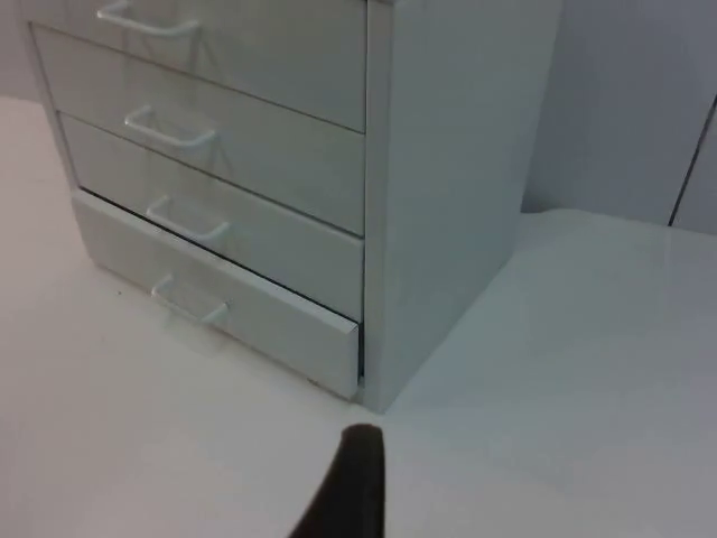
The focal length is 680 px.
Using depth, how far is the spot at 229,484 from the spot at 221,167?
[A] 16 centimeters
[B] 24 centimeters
B
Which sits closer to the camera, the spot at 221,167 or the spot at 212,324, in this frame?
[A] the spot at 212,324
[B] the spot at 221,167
B
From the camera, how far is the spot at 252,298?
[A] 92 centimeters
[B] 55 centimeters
B
